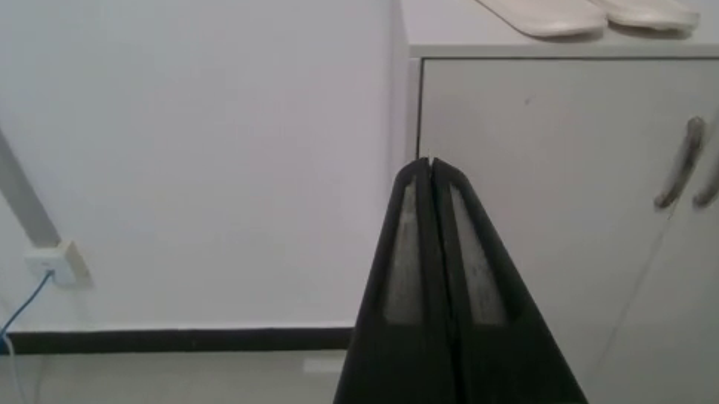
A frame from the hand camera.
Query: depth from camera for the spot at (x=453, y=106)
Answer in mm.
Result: Roughly 315 mm
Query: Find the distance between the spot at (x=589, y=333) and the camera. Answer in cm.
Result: Roughly 47.8 cm
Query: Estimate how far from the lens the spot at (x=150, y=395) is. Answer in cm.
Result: Roughly 81.2 cm
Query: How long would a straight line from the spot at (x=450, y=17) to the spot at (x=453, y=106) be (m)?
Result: Roughly 0.066 m
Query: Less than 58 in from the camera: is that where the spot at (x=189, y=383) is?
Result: Yes
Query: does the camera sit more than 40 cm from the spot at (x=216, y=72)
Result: Yes
